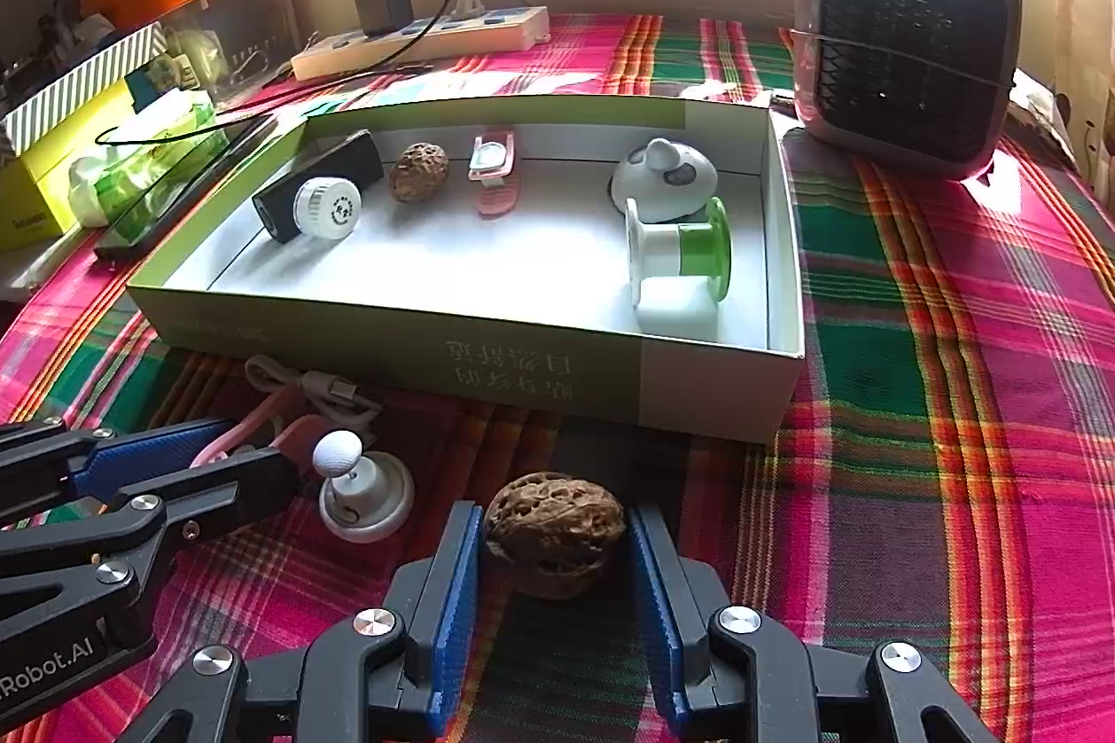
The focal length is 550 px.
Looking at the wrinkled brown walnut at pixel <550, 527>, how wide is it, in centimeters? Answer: ~2.7cm
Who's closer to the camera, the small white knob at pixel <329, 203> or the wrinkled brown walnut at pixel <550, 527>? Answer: The wrinkled brown walnut
